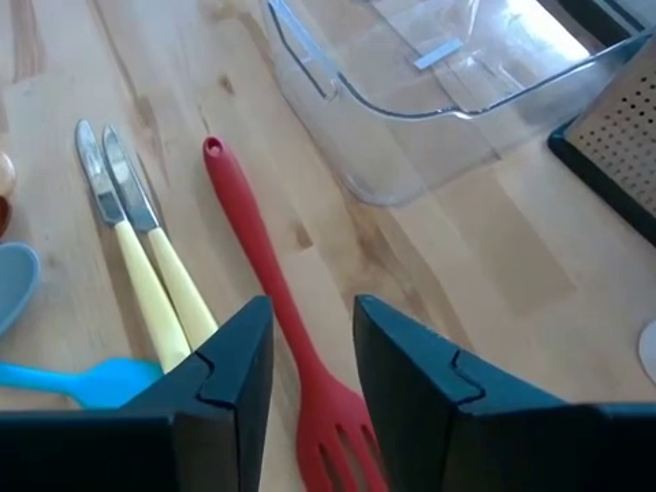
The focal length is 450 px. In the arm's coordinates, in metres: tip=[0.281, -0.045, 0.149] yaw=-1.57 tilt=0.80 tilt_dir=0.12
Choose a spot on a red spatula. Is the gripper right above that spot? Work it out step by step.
Red spatula: at (334, 425)
Spot straight below the gripper: (334, 391)
Offset right in the image ≈ -0.001 m
Offset up in the image ≈ -0.017 m
Image right, in the arm's axes = (cos(yaw), sin(yaw)) = (cos(-1.57), sin(-1.57)) = (0.001, -1.000)
Image up, in the arm's axes = (-sin(yaw), cos(yaw)) = (1.000, 0.001)
Move = offset right × image right + offset up × image up = -0.001 × (0.001, -1.000) + (-0.017) × (1.000, 0.001) = (-0.017, 0.001) m
Goal = tip + move = (0.281, -0.045) + (-0.017, 0.001) = (0.264, -0.044) m
Distance to move = √((-0.017)² + 0.001²) = 0.017 m
Lined up (within 0.02 m)? 0.017 < 0.02, so yes
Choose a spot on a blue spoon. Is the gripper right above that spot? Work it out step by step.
Blue spoon: at (107, 384)
Spot straight below the gripper: (334, 391)
Offset right in the image ≈ -0.131 m
Offset up in the image ≈ 0.005 m
Image right, in the arm's axes = (cos(yaw), sin(yaw)) = (cos(-1.57), sin(-1.57)) = (0.001, -1.000)
Image up, in the arm's axes = (-sin(yaw), cos(yaw)) = (1.000, 0.001)
Move = offset right × image right + offset up × image up = -0.131 × (0.001, -1.000) + 0.005 × (1.000, 0.001) = (0.005, 0.131) m
Goal = tip + move = (0.281, -0.045) + (0.005, 0.131) = (0.286, 0.086) m
Distance to move = √(0.005² + 0.131²) = 0.131 m
Lined up (within 0.02 m)? 0.131 ≥ 0.02, so no
